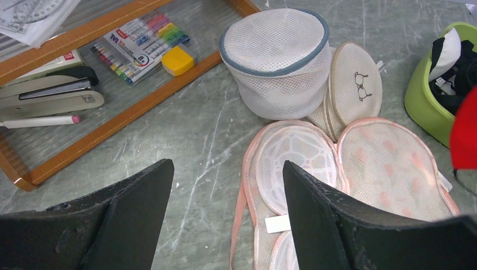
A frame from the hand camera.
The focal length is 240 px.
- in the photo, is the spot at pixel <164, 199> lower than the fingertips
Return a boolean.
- true
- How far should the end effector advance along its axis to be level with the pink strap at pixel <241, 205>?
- 7.7 cm
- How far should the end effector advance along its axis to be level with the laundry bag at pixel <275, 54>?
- 24.0 cm
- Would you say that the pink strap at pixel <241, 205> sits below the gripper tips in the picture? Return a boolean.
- true
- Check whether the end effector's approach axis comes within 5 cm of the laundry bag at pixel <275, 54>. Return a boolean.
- false
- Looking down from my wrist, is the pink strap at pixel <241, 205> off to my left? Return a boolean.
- false
